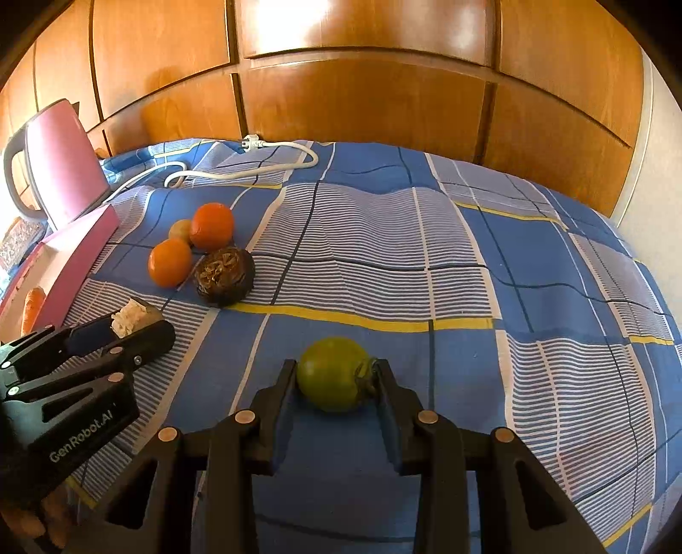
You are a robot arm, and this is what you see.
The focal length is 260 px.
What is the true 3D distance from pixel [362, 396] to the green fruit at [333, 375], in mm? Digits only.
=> 15
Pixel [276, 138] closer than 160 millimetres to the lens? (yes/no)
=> no
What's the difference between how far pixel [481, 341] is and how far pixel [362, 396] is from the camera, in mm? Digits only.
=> 25
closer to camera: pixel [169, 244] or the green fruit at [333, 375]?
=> green fruit at [333, 375]
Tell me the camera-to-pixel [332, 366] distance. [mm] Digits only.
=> 98
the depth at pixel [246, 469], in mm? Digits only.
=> 57
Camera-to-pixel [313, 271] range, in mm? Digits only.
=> 169
